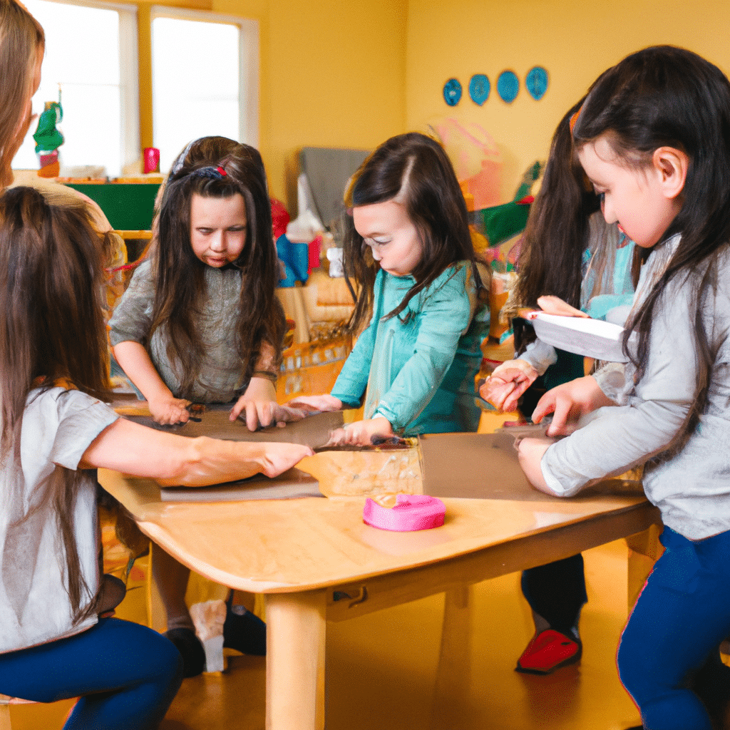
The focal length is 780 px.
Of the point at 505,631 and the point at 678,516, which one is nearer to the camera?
the point at 678,516

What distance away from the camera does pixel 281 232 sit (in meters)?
3.66

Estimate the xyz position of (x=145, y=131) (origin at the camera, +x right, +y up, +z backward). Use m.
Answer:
(-1.14, 1.21, -4.04)

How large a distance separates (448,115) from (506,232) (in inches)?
83.7

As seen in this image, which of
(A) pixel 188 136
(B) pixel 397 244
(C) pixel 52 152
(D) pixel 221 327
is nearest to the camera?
(B) pixel 397 244

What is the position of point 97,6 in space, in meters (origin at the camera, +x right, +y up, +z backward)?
(-1.31, 1.76, -3.83)

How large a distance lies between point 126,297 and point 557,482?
0.83 m

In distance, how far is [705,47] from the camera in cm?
302

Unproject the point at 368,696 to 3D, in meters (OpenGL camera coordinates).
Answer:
(0.01, -0.54, -1.27)

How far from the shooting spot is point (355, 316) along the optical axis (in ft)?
4.48

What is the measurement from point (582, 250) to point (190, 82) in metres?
3.50

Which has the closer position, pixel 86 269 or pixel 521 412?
pixel 86 269

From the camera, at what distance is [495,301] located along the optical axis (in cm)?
132

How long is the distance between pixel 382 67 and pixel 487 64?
34.5 inches

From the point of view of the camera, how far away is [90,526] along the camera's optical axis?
0.83 meters

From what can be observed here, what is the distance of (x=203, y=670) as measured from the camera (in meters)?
1.33

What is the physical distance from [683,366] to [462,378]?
1.88 ft

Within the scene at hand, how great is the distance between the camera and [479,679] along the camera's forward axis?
1331mm

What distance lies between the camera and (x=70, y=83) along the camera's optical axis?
3.85 metres

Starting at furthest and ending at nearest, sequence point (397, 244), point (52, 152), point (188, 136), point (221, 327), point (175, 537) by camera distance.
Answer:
point (188, 136), point (52, 152), point (221, 327), point (397, 244), point (175, 537)

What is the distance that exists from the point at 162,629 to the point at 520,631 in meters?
0.69

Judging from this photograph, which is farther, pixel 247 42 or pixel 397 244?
pixel 247 42

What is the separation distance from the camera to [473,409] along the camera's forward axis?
129 centimetres
